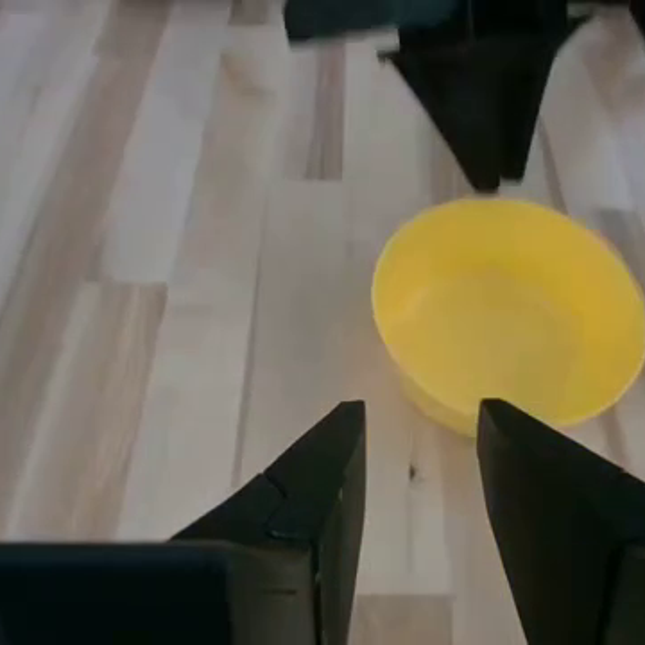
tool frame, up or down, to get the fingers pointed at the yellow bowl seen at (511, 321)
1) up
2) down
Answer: 2)
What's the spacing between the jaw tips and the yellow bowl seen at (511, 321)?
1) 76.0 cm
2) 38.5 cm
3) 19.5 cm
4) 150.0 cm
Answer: 3)
